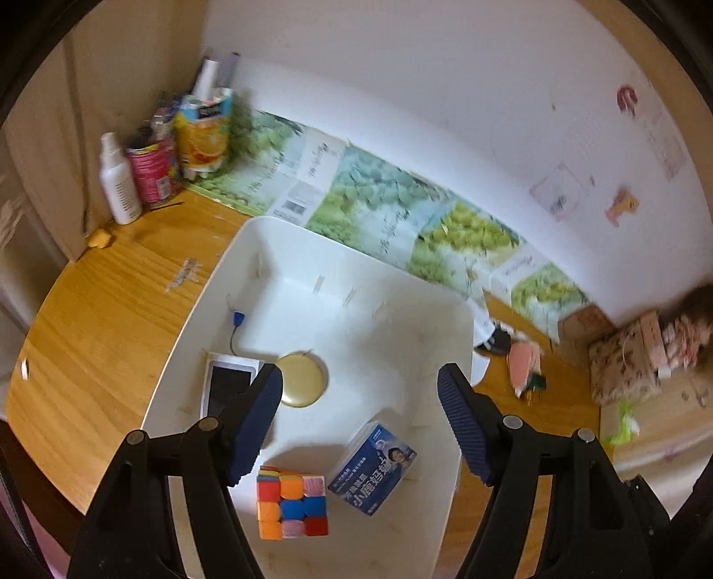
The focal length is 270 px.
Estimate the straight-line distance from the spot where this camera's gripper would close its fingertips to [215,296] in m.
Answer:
0.15

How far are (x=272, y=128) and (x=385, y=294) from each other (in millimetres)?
288

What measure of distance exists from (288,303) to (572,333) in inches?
23.45

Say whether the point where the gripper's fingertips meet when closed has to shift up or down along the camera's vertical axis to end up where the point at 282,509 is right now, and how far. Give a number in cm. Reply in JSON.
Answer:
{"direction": "down", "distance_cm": 12.3}

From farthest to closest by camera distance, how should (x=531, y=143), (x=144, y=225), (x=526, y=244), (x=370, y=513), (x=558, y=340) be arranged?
(x=558, y=340)
(x=526, y=244)
(x=144, y=225)
(x=531, y=143)
(x=370, y=513)

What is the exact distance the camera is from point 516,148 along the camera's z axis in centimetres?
25.8

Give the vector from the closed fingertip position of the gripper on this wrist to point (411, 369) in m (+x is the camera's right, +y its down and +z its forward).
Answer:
(0.063, 0.049, 0.178)

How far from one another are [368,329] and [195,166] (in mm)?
325

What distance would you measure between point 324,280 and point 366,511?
0.782 ft

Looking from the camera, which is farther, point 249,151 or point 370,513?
point 249,151

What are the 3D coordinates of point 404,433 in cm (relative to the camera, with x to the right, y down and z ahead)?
(5.1, 14.8, 26.8)

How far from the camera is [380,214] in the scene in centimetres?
40.8

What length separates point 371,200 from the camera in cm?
39.3

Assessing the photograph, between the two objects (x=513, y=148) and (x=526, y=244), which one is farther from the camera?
(x=526, y=244)

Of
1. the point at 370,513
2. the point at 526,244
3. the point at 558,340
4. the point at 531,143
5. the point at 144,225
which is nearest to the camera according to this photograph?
the point at 370,513

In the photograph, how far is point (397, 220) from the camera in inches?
16.11

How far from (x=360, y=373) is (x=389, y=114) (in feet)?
1.01

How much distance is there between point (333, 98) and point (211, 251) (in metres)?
0.24

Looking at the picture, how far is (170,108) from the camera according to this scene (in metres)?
0.20

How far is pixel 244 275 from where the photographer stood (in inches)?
10.44

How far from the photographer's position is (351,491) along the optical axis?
0.19 meters

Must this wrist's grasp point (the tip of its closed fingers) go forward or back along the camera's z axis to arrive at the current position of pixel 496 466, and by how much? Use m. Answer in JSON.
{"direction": "back", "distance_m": 0.071}

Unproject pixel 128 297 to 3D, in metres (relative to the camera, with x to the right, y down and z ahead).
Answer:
(-0.260, 0.000, 0.230)

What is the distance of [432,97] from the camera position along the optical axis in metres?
0.25

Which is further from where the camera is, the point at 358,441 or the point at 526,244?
the point at 526,244

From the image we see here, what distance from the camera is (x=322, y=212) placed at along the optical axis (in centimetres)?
37.9

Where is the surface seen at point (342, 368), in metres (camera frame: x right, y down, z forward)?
(-0.016, 0.075, 0.282)
